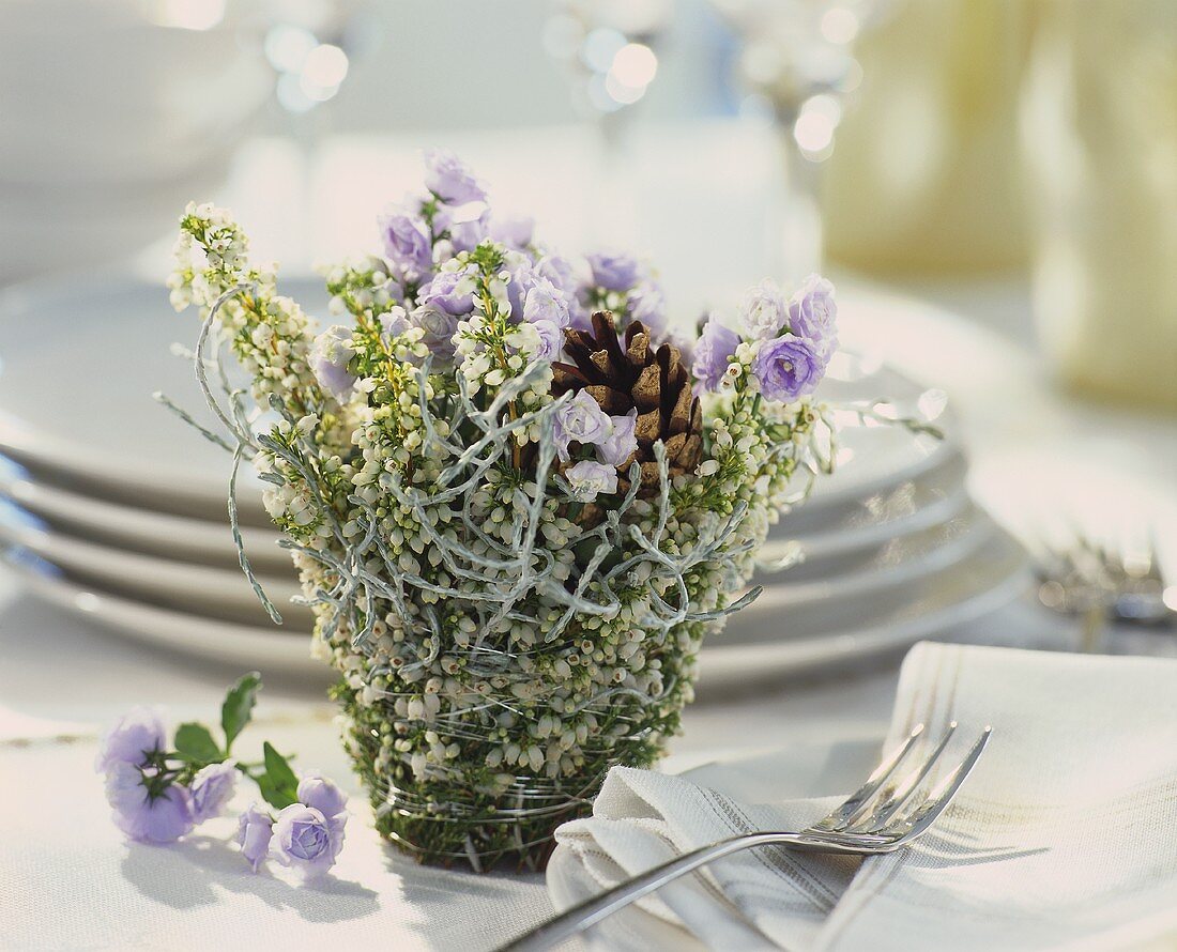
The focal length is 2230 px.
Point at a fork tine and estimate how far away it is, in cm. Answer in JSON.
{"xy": [869, 786], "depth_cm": 51.3}
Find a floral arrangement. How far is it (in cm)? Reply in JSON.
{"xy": [504, 493], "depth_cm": 47.3}
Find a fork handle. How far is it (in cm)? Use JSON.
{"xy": [647, 885], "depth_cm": 44.1}
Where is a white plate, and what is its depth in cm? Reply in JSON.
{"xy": [857, 630], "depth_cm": 61.7}
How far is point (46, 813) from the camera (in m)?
0.540
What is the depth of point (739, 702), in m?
0.618
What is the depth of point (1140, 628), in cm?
66.5
